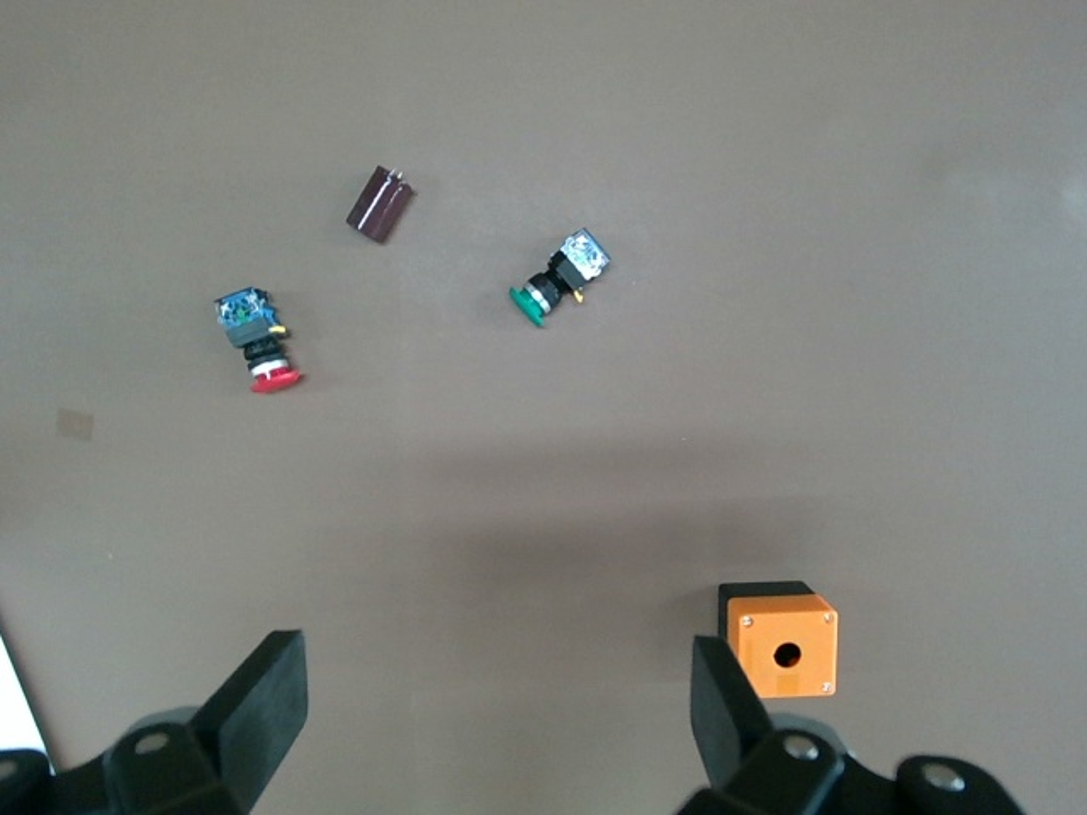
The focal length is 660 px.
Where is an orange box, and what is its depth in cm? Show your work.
Pixel: (778, 640)
Endpoints: (782, 595), (782, 698)
Size in the image = 698 - 595 = 103 px
Real size ~ 8.0 cm
Depth = focal length * real size / size in the image = 660 * 8.0 / 103 = 51.3 cm
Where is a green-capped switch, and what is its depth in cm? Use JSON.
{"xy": [556, 282], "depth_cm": 51.3}
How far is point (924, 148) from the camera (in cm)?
51.9
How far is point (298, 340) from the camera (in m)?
0.538
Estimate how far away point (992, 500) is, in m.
0.558
